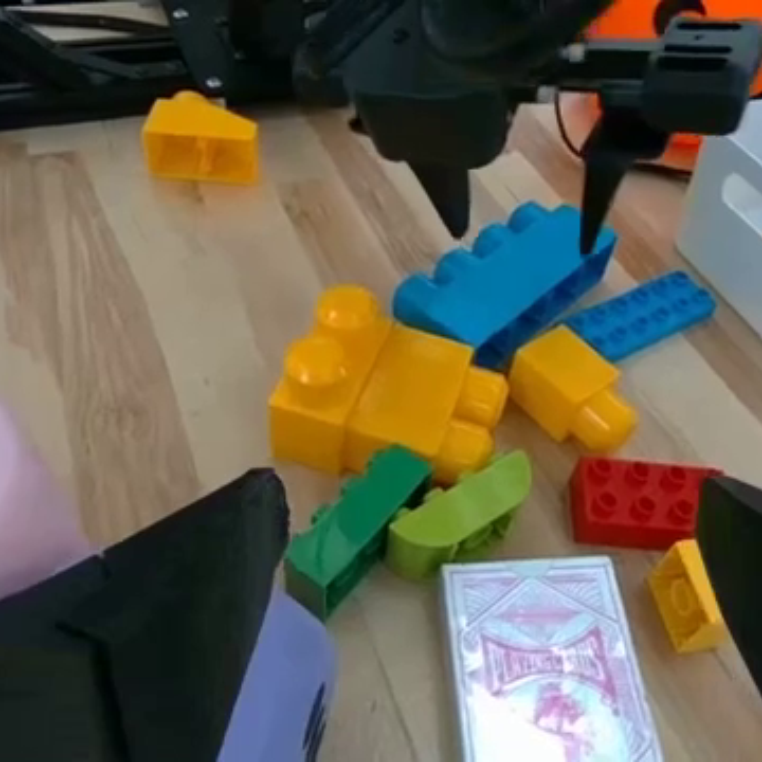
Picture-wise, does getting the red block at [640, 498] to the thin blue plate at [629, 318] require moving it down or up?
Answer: up
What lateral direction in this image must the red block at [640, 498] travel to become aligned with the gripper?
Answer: left
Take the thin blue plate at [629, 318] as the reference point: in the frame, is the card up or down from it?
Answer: down
